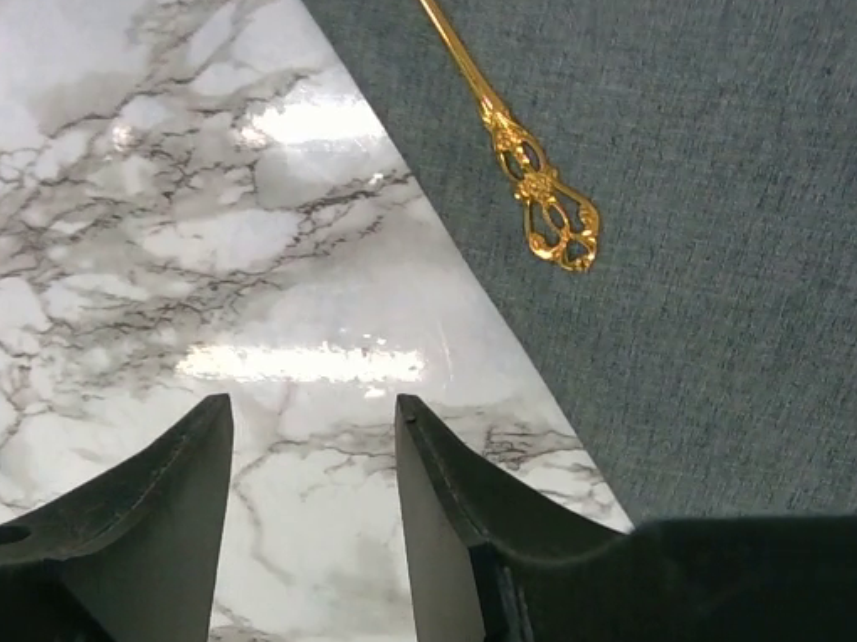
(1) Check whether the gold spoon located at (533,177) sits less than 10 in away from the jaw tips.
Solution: Yes.
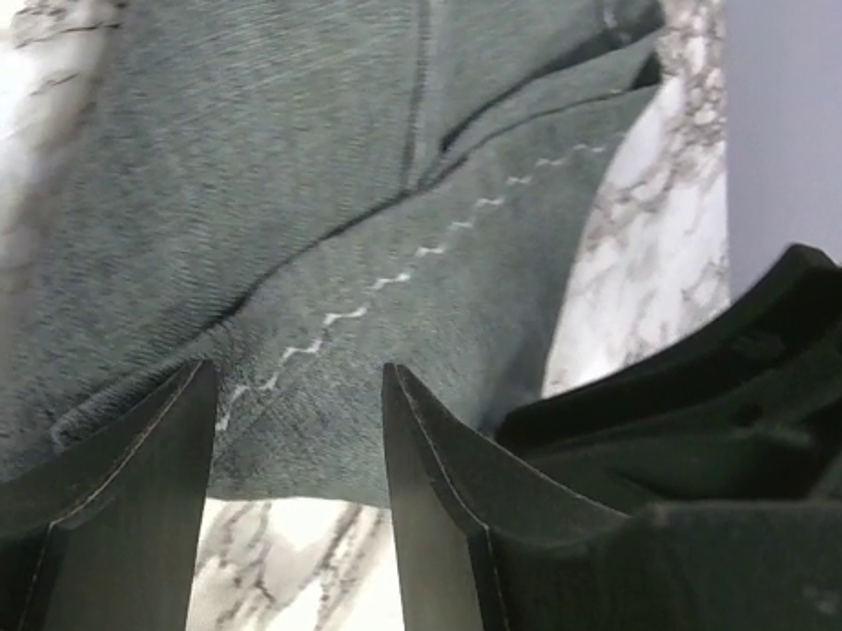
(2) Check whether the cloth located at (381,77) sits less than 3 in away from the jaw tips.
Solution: No.
